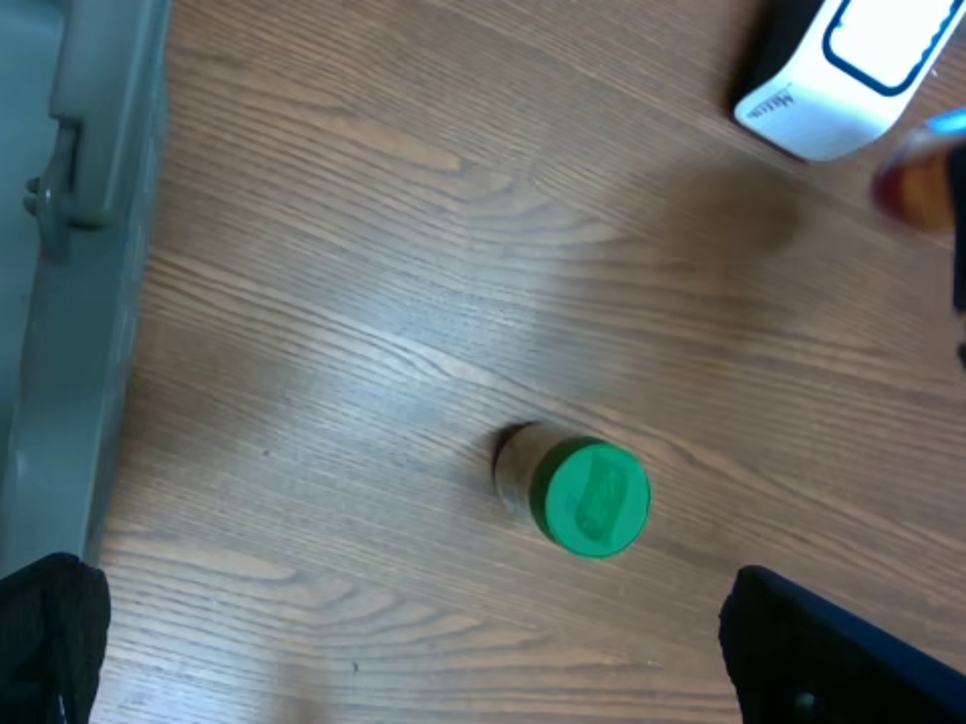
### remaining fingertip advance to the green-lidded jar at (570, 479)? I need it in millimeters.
225 mm

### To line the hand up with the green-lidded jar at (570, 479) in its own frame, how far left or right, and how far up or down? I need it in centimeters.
right: 8.9 cm, then down: 14.4 cm

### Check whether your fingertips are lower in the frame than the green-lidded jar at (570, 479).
yes

